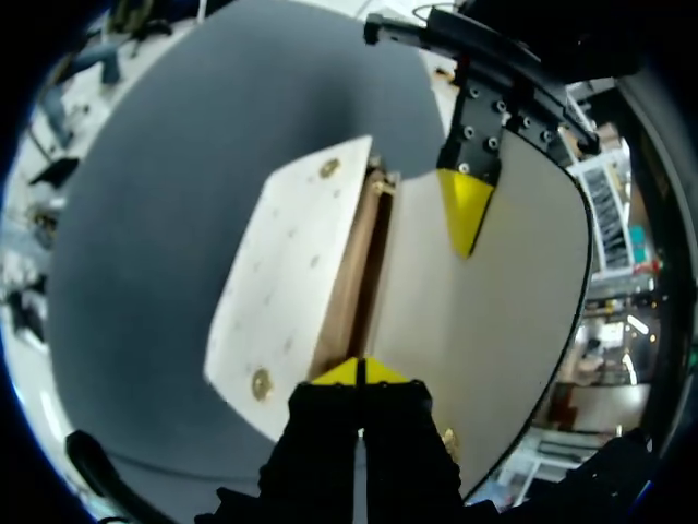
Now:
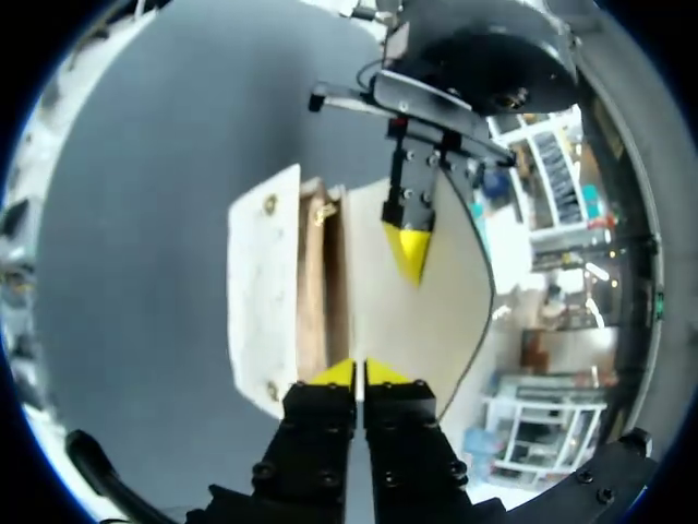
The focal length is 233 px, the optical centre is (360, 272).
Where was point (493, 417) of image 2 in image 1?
[508, 470]
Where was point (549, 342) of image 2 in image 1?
[580, 397]
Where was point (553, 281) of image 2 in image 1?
[594, 333]
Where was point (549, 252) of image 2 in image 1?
[594, 300]
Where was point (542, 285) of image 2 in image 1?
[582, 337]
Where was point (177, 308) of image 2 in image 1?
[170, 255]
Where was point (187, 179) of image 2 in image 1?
[211, 147]
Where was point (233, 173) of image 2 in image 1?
[255, 148]
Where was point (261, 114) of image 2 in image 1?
[293, 104]
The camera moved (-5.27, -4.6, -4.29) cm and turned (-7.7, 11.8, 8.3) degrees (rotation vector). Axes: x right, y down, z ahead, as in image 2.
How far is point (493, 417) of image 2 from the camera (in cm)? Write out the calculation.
Same point in image 1: (508, 470)
Lens distortion: too large to triangulate
Depth ≈ 255.2 cm
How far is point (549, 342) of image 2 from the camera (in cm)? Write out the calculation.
Same point in image 1: (580, 397)
Lens distortion: too large to triangulate
Depth ≈ 296.8 cm
